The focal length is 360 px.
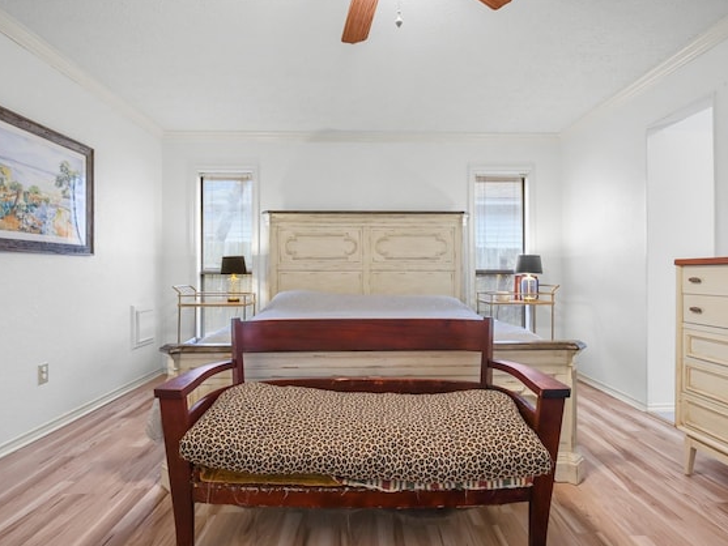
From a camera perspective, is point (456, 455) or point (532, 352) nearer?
point (456, 455)

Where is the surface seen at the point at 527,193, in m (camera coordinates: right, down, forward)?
(1.80, -0.87, 3.94)

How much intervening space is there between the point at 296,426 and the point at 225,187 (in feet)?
10.8

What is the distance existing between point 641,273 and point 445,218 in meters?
1.69

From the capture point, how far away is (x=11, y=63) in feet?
7.07

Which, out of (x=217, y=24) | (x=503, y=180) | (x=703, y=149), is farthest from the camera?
(x=503, y=180)

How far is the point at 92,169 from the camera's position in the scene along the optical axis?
2.81 metres

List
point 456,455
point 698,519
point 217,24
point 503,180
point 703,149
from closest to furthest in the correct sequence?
point 456,455
point 698,519
point 217,24
point 703,149
point 503,180

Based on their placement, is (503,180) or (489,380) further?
(503,180)

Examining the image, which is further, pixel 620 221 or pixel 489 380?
pixel 620 221

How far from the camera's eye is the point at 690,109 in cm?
246

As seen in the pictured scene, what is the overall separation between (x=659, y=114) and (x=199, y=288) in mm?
4384

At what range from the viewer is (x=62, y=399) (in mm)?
2478

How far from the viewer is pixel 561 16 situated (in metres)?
2.07

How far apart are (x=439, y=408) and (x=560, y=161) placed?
3602 millimetres

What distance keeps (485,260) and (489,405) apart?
2831 mm

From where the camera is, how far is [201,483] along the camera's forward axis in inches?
47.9

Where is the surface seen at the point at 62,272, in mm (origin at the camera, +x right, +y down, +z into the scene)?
(-2145, -3, 2526)

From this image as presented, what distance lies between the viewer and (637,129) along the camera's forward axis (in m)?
2.89

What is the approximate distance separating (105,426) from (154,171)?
2468 millimetres

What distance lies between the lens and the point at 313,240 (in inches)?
142

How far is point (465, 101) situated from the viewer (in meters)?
3.09

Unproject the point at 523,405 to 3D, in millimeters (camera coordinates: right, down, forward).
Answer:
(605, 504, 1361)
